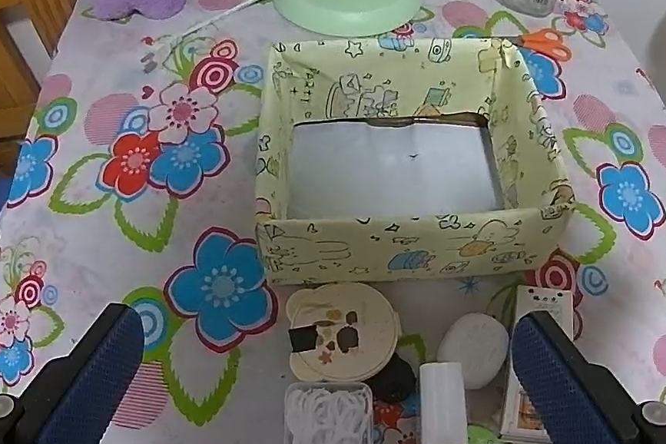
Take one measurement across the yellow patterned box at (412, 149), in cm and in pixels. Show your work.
True span ≈ 17.5 cm
Edges: (409, 46), (416, 278)
Span in the image = √((416 - 409)² + (278 - 46)²) = 232 px
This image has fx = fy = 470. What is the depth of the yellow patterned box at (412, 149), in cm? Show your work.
Distance = focal length · true span / span in the image = 470 · 17.5 / 232 = 35.5 cm
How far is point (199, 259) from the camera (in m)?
0.358
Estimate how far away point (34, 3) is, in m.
0.523
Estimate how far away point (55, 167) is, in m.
0.403
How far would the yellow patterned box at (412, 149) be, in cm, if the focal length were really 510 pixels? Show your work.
Distance = focal length · true span / span in the image = 510 · 17.5 / 232 = 38.5 cm
